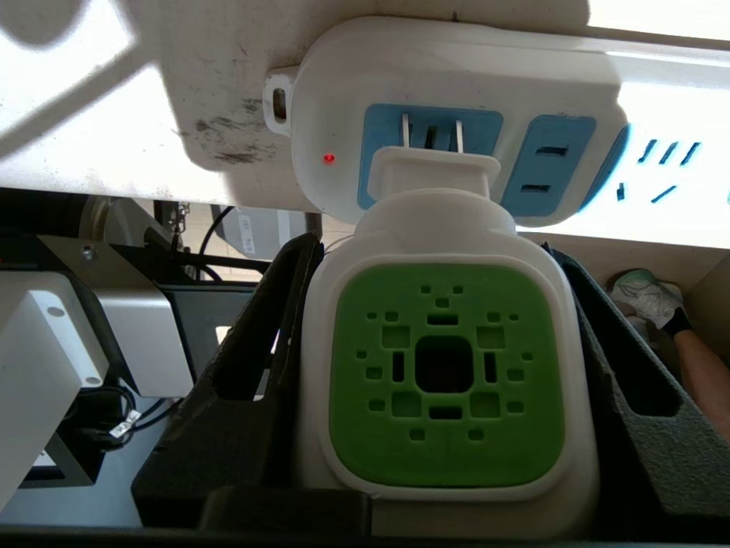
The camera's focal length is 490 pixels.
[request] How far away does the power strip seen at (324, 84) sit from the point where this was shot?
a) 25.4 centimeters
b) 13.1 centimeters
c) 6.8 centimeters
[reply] b
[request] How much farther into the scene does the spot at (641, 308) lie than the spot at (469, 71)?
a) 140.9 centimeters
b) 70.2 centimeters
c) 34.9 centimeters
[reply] a
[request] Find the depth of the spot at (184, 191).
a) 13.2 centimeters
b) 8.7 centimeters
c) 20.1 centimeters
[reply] c
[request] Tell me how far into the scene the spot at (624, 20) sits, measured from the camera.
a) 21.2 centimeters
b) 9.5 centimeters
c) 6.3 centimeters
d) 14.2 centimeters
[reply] d
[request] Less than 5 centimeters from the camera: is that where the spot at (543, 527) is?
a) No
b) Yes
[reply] a
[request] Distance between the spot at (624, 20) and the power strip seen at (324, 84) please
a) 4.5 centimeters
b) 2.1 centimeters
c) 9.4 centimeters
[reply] c
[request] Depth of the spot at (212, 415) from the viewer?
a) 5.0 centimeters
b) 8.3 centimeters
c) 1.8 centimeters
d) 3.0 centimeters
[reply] b
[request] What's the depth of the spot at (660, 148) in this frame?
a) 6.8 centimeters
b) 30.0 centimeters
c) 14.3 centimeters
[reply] c
